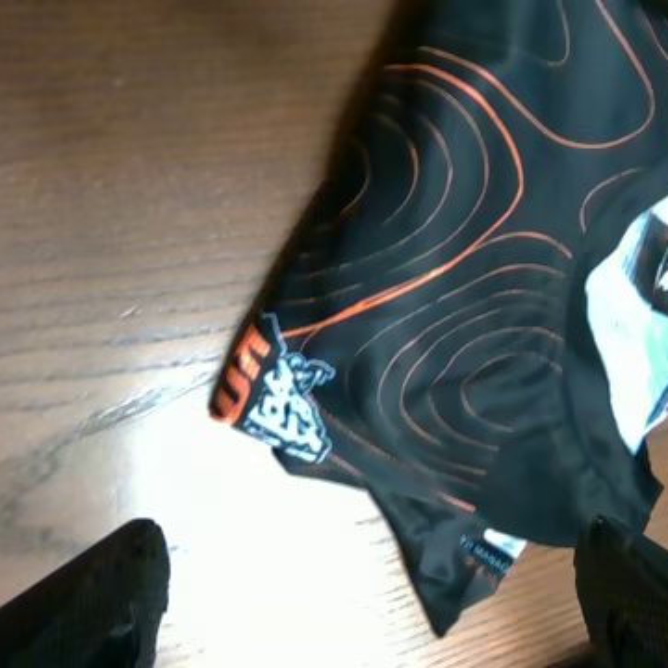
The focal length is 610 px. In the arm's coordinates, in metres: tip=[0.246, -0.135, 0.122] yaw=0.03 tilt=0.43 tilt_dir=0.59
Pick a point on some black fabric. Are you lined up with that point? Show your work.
Black fabric: pixel (416, 383)
Going straight down, the gripper lands at: (243, 356)
Offset right in the picture: about 0.060 m
Offset up in the picture: about -0.013 m
Picture right, in the arm's axes = (cos(yaw), sin(yaw)) = (cos(0.03), sin(0.03)) = (1.000, 0.030)
Picture up, in the arm's axes = (-sin(yaw), cos(yaw)) = (-0.030, 1.000)
Move = offset right * picture right + offset up * picture up = 0.060 * (1.000, 0.030) + (-0.013) * (-0.030, 1.000) = (0.060, -0.011) m
Target = tip + move = (0.246, -0.135) + (0.060, -0.011) = (0.306, -0.146) m
Length of the move = sqrt(0.060^2 + (-0.011)^2) = 0.061 m
Lined up (within 0.02 m)? 0.061 >= 0.02, so no
